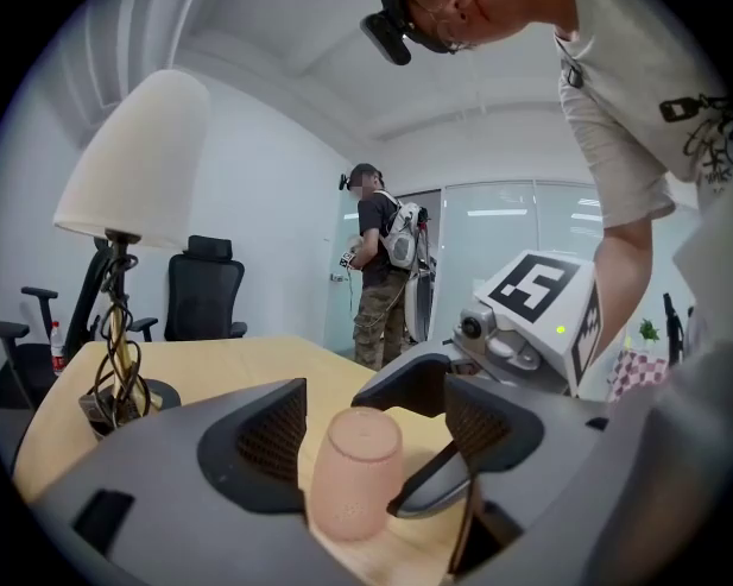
camera-to-spot at pixel 267,297 distance ... 1.41 metres.
farther of the spot at pixel 366,145 and the spot at pixel 304,266 ... The spot at pixel 366,145.
distance between the spot at pixel 267,297 and the spot at pixel 442,231 ... 1.95 metres.
the spot at pixel 288,238/the spot at pixel 442,231 farther from lens ... The spot at pixel 442,231.
the spot at pixel 482,182 depth value ... 1.64 metres.
estimated depth of the spot at pixel 275,235 ... 1.42 metres.
